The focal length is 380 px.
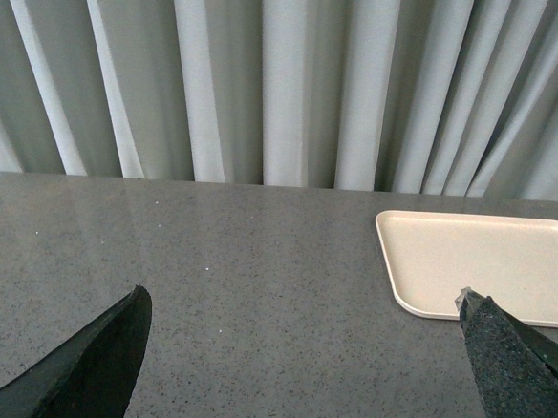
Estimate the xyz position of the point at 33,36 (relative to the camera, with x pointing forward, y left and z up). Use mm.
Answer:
(569, 370, 261)

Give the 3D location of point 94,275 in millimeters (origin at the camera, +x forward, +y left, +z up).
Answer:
(466, 231, -83)

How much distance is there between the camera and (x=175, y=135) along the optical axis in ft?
2.304

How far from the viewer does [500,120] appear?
2.037 feet

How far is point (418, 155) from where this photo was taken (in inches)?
25.54

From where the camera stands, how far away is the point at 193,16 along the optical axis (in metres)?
0.542

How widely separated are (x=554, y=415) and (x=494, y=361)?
0.60 inches

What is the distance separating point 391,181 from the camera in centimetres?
71.6

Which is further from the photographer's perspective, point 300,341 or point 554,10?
point 554,10

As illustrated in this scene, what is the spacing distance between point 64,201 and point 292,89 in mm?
426

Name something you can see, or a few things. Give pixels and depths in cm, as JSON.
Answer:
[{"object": "plate", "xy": [484, 264], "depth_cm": 50.7}]

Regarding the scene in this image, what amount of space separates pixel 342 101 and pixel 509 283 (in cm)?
36.3

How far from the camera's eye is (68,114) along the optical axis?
64.9 cm

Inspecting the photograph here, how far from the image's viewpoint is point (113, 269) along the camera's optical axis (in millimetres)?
479

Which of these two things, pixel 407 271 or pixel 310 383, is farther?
pixel 407 271

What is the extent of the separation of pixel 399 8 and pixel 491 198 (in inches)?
14.31

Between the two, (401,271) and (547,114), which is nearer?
(401,271)

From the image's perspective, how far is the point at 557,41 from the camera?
0.533 meters
